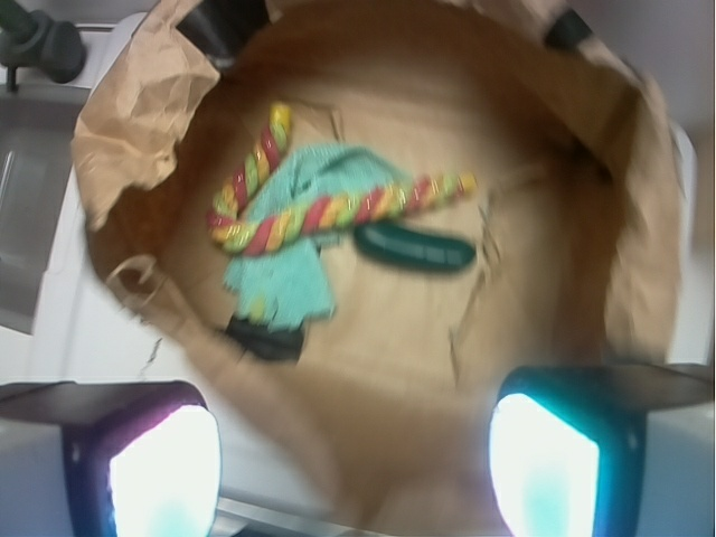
Give the pixel coordinates of the plastic pickle. Write 'N/A' for anything that's not in the picture.
(416, 250)
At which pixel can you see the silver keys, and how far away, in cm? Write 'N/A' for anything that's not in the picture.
N/A
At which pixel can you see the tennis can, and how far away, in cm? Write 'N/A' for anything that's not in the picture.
N/A
